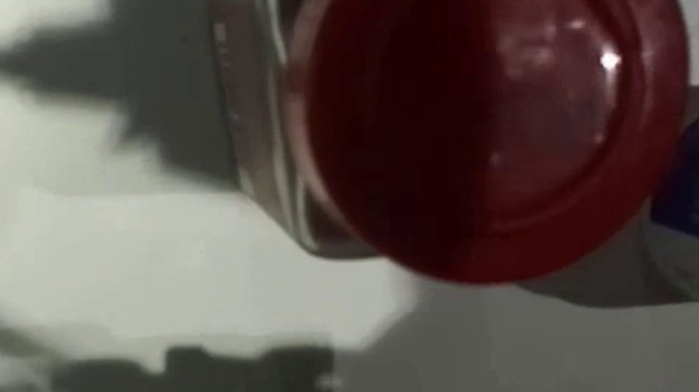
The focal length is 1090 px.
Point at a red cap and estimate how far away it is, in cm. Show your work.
Position in the image: (486, 76)
Endpoints: (288, 83), (687, 83)
Span in the image = 687 - 288 = 399 px
Real span ~ 4.4 cm
Distance = focal length * real span / span in the image = 1090 * 4.4 / 399 = 12.0 cm
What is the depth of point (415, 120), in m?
0.119
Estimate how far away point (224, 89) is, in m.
0.216
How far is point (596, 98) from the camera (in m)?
0.120
